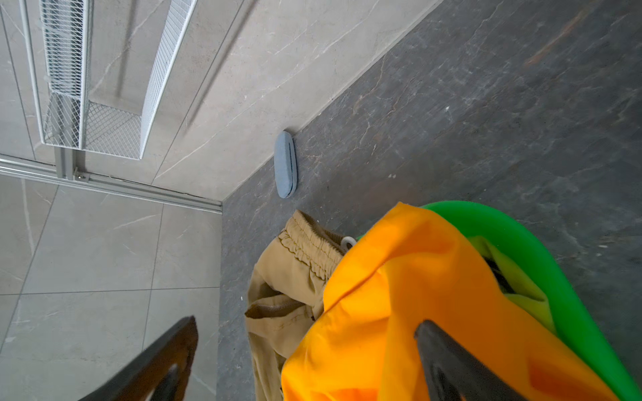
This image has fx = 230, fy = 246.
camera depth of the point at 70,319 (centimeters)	55
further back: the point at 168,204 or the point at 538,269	point at 168,204
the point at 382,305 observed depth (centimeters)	16
